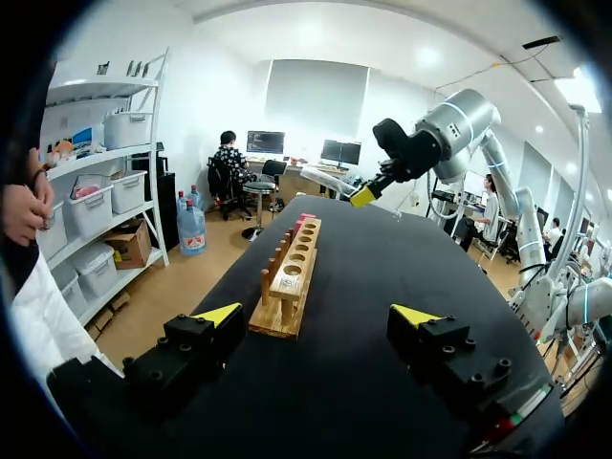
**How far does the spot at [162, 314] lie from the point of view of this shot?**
0.95 m

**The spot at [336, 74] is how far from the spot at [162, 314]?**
3.42 m

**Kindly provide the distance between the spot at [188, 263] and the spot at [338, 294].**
1.61 m

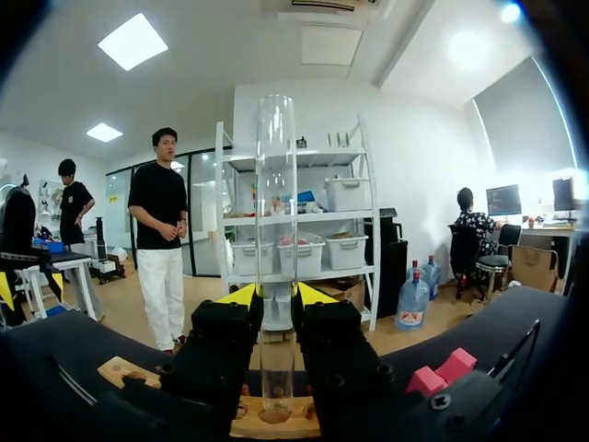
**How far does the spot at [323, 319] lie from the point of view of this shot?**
0.07 m

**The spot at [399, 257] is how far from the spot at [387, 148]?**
1.12 m

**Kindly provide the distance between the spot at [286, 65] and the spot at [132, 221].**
4.08 m

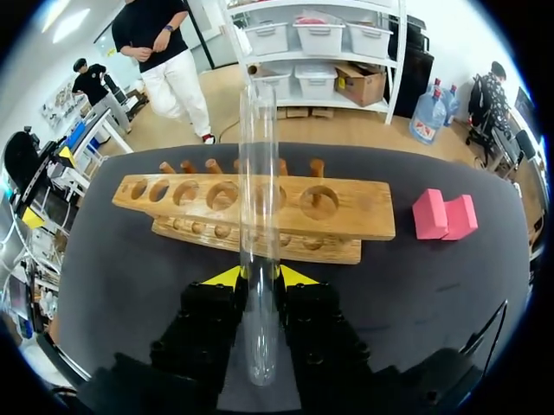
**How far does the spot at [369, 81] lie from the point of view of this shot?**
0.92 m

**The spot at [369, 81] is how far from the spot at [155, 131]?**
2.37 m

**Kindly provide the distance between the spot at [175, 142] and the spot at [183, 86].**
0.83 m

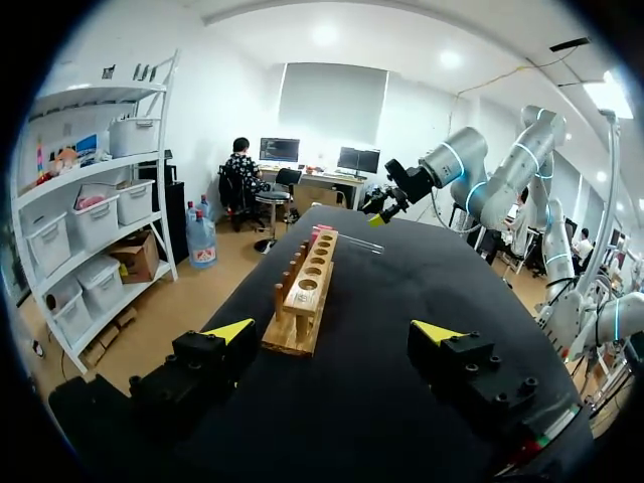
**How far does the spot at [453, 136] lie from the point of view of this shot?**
0.42 m

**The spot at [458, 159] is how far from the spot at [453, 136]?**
0.07 m

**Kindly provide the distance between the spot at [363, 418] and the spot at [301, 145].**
3.12 m

